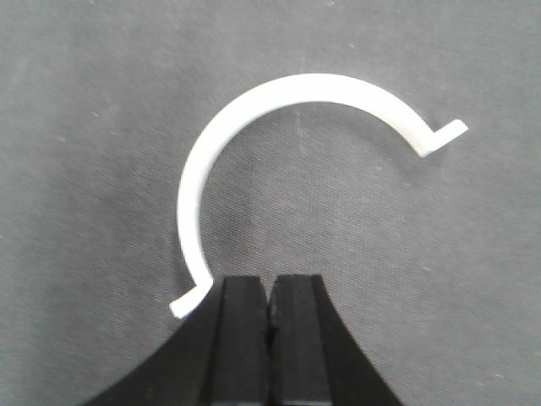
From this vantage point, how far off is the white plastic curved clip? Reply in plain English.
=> That's 25.9 centimeters.
